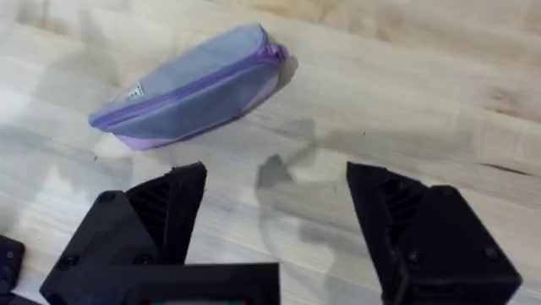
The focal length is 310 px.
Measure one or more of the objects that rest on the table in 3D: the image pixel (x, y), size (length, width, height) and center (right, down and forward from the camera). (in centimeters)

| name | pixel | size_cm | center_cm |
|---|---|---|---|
| blue purple pencil case | [221, 79] | [20.4, 7.5, 9.3] | [-7.8, -6.2, 34.2] |

